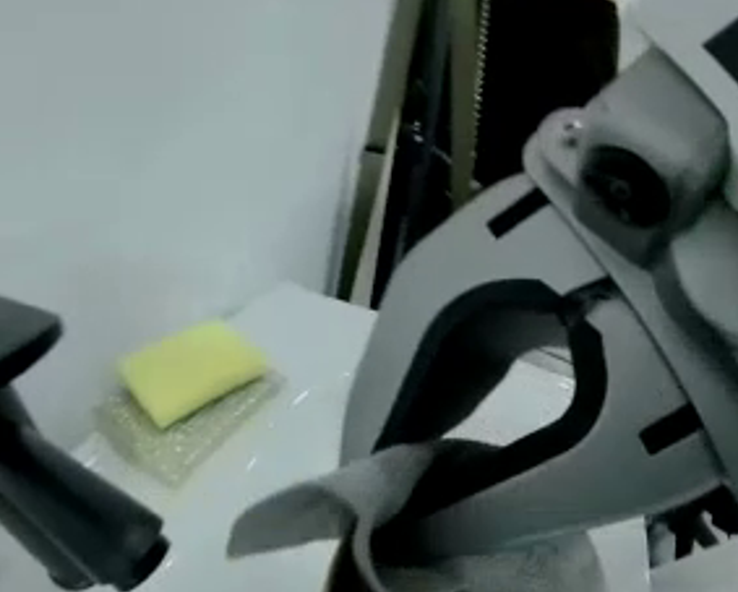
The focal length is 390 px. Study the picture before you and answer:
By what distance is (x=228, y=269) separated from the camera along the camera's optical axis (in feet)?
1.258

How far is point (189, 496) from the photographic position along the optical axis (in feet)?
0.696

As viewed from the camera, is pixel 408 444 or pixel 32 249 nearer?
pixel 408 444

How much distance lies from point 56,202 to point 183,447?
7.04 inches

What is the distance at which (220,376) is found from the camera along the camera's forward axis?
26.2 centimetres

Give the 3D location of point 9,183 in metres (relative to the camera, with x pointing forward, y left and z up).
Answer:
(0.178, 0.195, 0.079)

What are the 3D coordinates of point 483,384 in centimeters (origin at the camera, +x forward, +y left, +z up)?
(12.7, -3.9, -2.8)

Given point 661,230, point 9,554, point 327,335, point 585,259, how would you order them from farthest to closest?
point 327,335, point 9,554, point 585,259, point 661,230

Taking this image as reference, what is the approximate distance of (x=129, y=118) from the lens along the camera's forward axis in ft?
0.809

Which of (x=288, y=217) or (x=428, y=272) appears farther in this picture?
(x=288, y=217)

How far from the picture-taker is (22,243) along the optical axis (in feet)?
0.625

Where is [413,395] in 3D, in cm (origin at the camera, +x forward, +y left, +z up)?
(10.7, -1.3, -2.7)

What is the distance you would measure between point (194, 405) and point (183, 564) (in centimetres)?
10.7

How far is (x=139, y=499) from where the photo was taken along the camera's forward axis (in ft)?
0.657

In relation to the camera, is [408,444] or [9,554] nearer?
[408,444]

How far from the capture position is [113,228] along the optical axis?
0.830 feet

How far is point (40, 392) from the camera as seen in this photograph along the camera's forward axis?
0.207 metres

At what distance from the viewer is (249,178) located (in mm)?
382

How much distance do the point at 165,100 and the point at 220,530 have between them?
1.007 feet

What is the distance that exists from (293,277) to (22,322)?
0.439 meters

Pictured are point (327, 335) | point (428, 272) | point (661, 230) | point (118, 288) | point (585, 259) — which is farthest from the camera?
point (327, 335)

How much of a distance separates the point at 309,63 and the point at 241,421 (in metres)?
0.373

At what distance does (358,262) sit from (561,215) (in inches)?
21.08
